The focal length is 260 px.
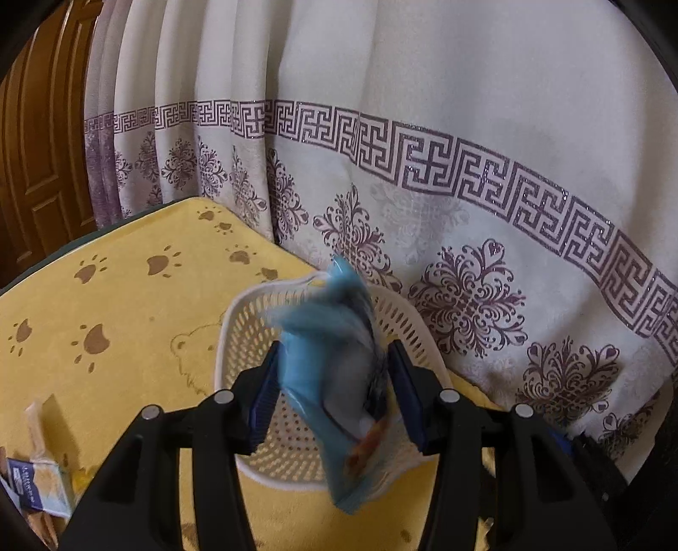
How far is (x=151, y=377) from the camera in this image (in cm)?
19.1

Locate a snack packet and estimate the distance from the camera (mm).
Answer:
[334, 381], 87 mm

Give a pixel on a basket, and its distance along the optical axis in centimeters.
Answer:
[237,321], 19.2 centimeters

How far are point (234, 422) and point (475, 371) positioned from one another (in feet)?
0.905

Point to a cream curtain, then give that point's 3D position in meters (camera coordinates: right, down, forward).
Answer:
[423,106], at (0.061, -0.121, 0.145)

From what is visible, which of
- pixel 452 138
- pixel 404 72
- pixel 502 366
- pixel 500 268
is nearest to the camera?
pixel 404 72

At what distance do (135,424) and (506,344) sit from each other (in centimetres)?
28.9

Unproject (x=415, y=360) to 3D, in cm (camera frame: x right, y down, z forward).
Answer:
(6.8, 7.0, 21.4)

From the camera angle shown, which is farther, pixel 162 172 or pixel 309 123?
pixel 162 172

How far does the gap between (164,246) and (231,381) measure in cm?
28.5

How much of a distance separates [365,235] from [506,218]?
13.1cm

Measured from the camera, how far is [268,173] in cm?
33.3

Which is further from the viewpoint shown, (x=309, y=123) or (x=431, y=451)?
(x=309, y=123)

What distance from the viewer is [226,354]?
0.164 m

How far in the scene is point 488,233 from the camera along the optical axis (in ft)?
0.626

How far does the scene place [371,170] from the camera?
0.656 ft

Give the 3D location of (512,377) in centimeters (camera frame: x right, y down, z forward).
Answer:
(19.0, 10.5, 22.1)

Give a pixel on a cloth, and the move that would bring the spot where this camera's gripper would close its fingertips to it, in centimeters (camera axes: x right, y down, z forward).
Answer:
[126,305], offset (-25.4, -0.3, 10.9)

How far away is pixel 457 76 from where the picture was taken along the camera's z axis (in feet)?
0.417

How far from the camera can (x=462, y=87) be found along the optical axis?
13.2 centimetres

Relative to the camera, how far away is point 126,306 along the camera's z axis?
0.783ft
